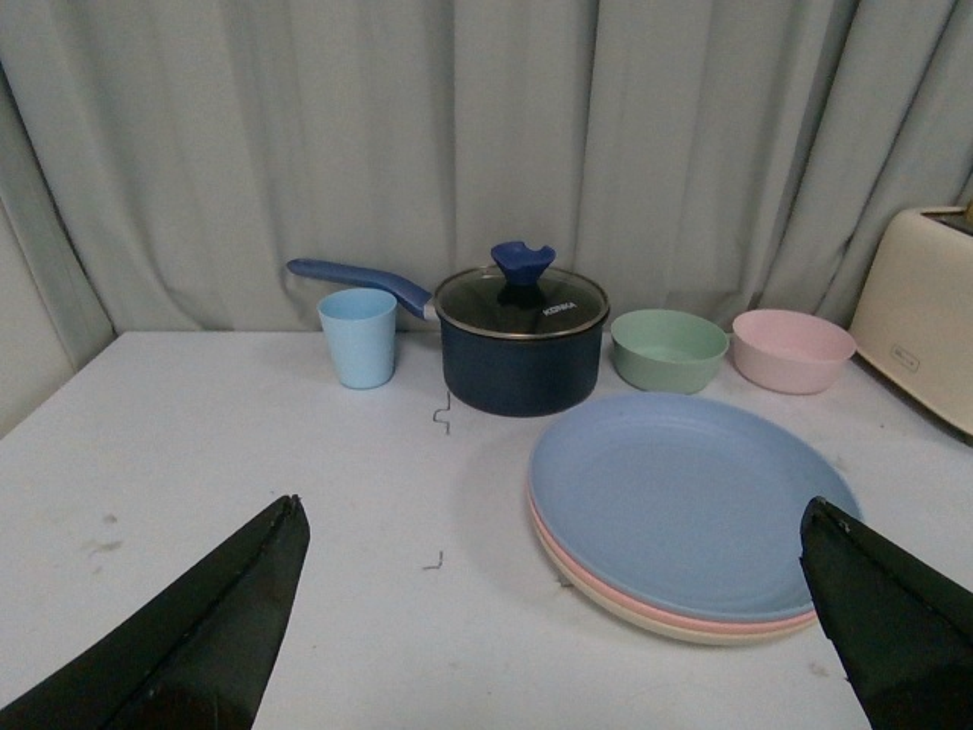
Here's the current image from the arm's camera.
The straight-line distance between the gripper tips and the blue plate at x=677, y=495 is 15.6 in.
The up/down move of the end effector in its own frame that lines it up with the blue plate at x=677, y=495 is 9.6 in down.
